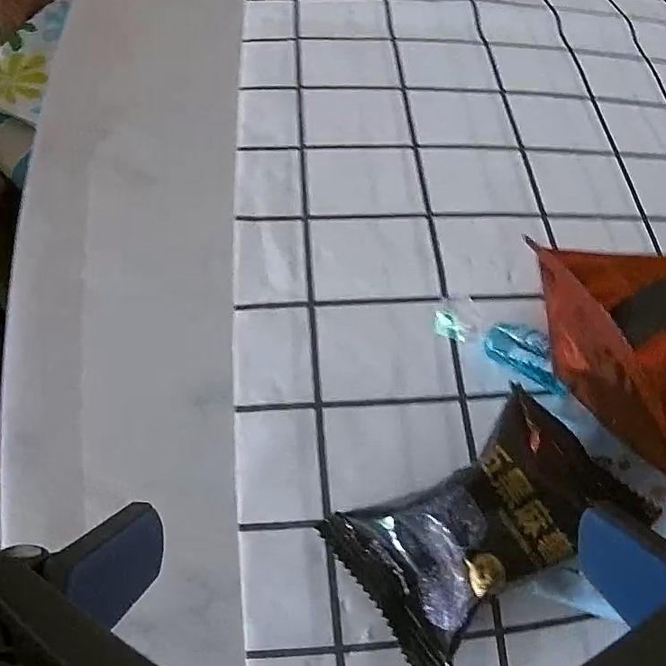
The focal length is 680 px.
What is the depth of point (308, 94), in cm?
28.5
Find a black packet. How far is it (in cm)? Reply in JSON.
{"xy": [427, 555], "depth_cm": 17.6}
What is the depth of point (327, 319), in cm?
23.0
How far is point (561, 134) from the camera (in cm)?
28.7
